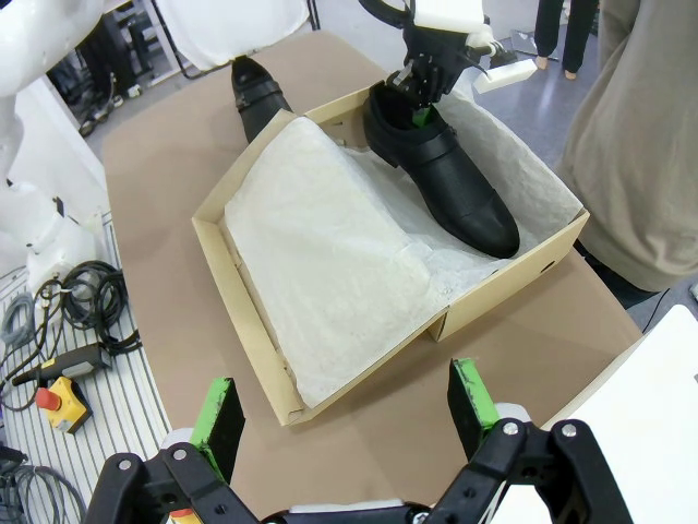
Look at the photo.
Q1. Find the real distance, not the image one, between the spot at (81,280) and the box @ (235,300). (Unit: centimeters)
A1. 43.3 centimetres

Q2. The spot at (660,371) is how far from the camera, in centimeters?
A2. 28.4 centimetres

Q3. Depth order question: does the spot at (252,505) come after the box @ (235,300) going away from the camera?
A3. No

Q4. Which is nearer to us in this shot, the spot at (593,369) or the spot at (538,130)?
A4. The spot at (593,369)

